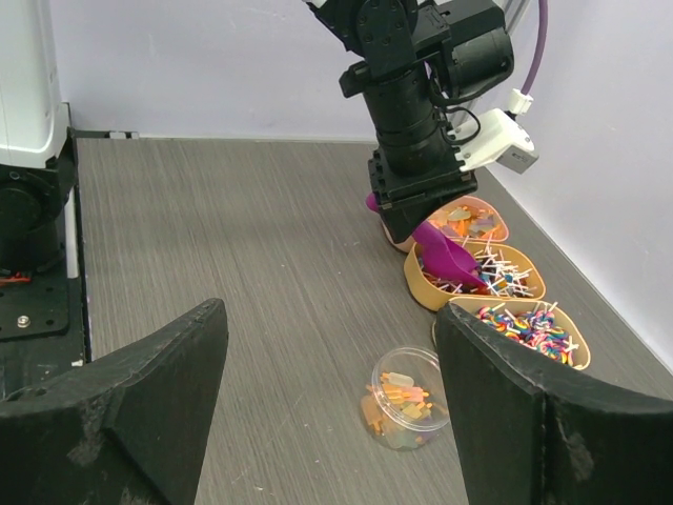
Can you estimate how far the surface at (594, 115) is from the surface at (621, 354), in mm? Tell me briefly.
Estimated: 373 millimetres.

In this picture, how far from the camera is the surface at (143, 416), in mm? Answer in a sentence.
The depth is 86 millimetres.

How far apart, point to point, are the surface at (225, 22) and the surface at (35, 248), in mm? Tell me briefly.
Approximately 428 millimetres.

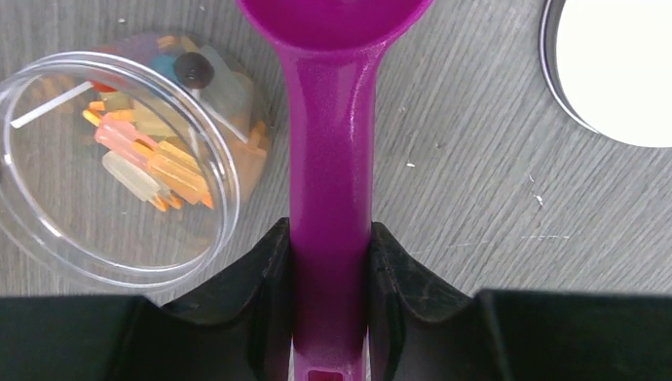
Can you estimate how far the surface at (388, 46) is from the surface at (576, 61), in mm? Tell me briefly.
Estimated: 77 millimetres.

In this picture, how far from the camera is the surface at (102, 108), in mm? Answer in a sentence.
The depth is 177 millimetres.

How far apart, point to point, are the surface at (79, 287) and the surface at (444, 28), in mm? Tell me briefly.
Approximately 241 millimetres.

